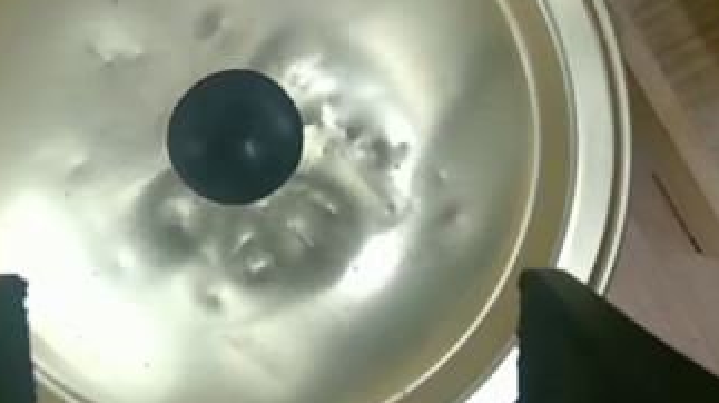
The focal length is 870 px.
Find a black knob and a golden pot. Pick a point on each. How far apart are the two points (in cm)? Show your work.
Black knob: at (232, 132), depth ≈ 16.9 cm
Golden pot: at (277, 368), depth ≈ 18.6 cm
Difference in the image plane ≈ 5.2 cm
Depth difference = 18.6 − 16.9 = 1.7 cm
Total distance = √(difference in the image plane² + depth difference²) = √(5.2² + 1.7²) = 5.5 cm
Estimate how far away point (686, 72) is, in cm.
26.8
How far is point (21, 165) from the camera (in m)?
0.18
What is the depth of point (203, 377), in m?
0.18
